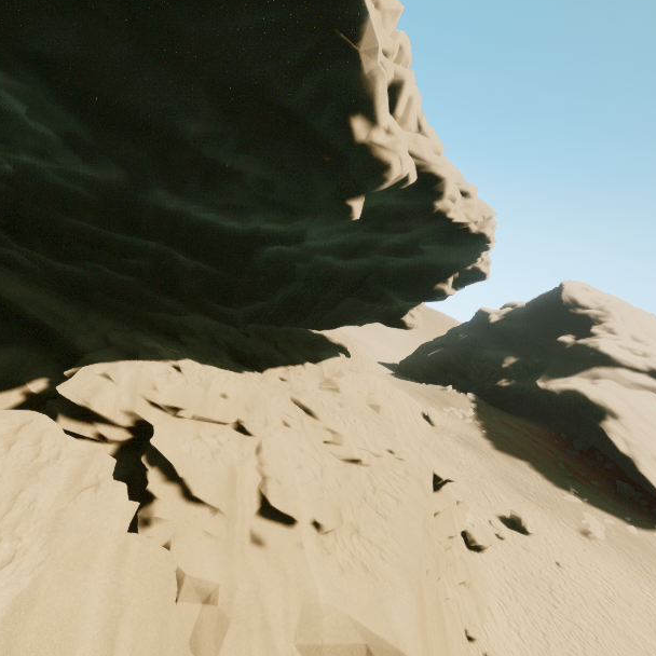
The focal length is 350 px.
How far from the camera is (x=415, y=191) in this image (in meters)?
9.22

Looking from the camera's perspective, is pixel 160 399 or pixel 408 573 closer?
pixel 408 573

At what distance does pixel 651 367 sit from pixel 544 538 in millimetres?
26832

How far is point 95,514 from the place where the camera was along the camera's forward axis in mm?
3423

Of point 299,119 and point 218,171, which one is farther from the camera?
point 218,171

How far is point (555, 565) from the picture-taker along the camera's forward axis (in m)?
18.3

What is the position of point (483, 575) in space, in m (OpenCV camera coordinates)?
(6.93, 11.03, 15.44)

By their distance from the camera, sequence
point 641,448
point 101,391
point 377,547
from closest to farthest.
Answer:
point 377,547 → point 101,391 → point 641,448

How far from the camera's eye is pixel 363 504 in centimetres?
830

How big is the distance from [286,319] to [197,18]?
1252 cm

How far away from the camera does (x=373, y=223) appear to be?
1070cm

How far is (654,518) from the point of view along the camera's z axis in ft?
81.7

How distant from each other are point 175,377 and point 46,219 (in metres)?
4.85

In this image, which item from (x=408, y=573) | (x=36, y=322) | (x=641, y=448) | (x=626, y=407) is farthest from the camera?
(x=626, y=407)

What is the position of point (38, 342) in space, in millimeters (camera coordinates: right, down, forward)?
(-7779, 394, 9139)

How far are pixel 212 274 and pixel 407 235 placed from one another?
6.60 metres

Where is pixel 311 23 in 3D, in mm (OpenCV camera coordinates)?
(-222, -3985, 4527)

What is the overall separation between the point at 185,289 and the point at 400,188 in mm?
7151

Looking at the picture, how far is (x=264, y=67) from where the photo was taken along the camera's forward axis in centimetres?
504

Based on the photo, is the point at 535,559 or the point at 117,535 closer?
the point at 117,535

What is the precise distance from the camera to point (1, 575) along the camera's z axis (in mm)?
2647

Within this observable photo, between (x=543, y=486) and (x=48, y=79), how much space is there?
33769mm

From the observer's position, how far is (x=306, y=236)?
1037cm
